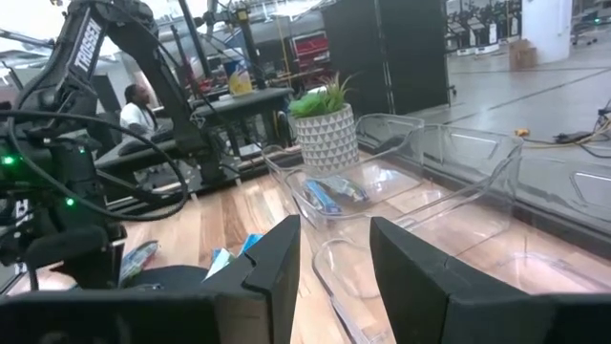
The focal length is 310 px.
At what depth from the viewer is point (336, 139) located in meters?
0.668

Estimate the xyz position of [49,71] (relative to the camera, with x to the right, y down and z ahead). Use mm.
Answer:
(-327, -129, 393)

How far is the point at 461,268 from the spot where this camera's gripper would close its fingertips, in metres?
0.048

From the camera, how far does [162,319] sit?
3.6 cm

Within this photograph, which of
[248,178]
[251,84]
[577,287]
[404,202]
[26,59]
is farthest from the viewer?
[26,59]

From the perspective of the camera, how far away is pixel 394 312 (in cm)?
8.4

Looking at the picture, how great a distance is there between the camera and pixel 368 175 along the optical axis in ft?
2.026

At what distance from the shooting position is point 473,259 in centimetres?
34.2

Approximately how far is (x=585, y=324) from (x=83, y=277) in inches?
17.13

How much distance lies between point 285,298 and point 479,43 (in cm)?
542.2

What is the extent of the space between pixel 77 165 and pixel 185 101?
322mm

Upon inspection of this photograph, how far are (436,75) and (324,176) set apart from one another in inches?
166.76

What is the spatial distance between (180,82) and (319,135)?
13.03 inches

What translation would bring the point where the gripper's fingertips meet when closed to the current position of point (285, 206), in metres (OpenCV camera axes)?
(-0.046, 0.045, 0.467)

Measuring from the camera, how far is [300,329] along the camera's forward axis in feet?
1.002

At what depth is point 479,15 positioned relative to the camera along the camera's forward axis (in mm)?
4360

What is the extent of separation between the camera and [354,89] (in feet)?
15.011

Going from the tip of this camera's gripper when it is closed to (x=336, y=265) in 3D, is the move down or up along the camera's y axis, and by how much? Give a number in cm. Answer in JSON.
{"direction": "down", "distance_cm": 9.1}

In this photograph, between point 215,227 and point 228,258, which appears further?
point 215,227

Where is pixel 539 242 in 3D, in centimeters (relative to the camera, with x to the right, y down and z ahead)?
(26.2, 7.8, 34.4)

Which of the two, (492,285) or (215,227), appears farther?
(215,227)

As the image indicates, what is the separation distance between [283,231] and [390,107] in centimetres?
475.4

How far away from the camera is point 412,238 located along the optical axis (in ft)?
0.283

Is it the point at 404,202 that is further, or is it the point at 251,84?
the point at 251,84

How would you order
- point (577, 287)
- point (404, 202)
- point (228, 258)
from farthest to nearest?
point (404, 202) > point (228, 258) > point (577, 287)

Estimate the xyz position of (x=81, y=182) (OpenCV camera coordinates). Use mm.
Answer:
(-265, 11, 365)

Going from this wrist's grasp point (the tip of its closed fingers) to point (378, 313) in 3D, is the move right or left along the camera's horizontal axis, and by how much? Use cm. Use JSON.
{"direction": "right", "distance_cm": 6.1}
